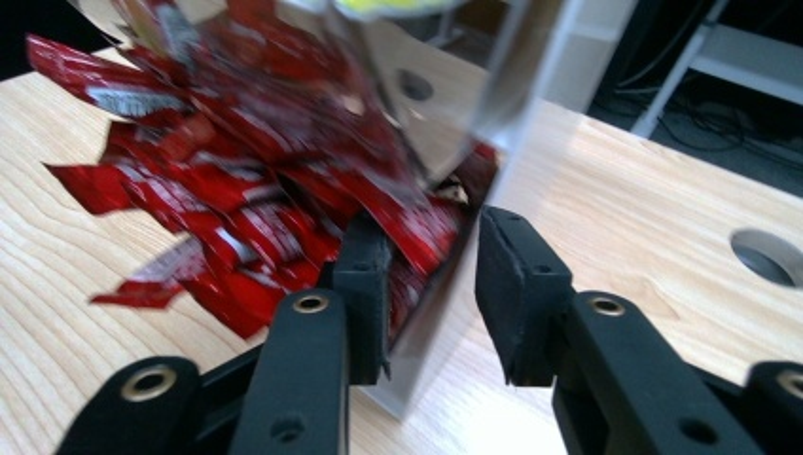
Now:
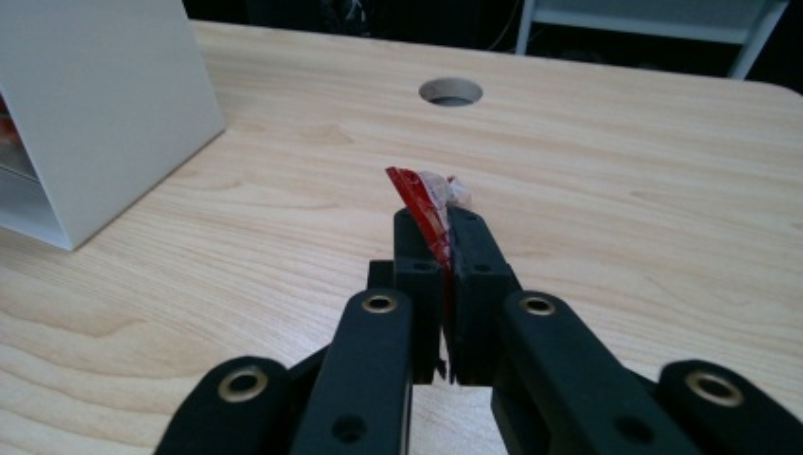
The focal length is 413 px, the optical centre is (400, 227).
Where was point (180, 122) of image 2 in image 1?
hidden
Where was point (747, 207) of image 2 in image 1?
out of view
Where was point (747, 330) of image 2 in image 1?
out of view
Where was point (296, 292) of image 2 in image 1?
out of view
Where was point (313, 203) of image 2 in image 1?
hidden
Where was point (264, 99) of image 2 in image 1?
[546, 209]
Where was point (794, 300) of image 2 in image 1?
out of view
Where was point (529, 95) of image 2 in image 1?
out of view
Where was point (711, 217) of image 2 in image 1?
out of view
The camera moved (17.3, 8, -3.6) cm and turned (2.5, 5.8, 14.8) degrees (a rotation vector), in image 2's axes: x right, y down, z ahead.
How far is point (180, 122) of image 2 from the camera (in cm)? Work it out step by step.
In image 1: hidden, so can't triangulate
Estimated depth ~ 25.4 cm
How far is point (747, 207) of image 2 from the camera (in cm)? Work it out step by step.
In image 1: out of view, so can't triangulate
Estimated depth ~ 22.2 cm
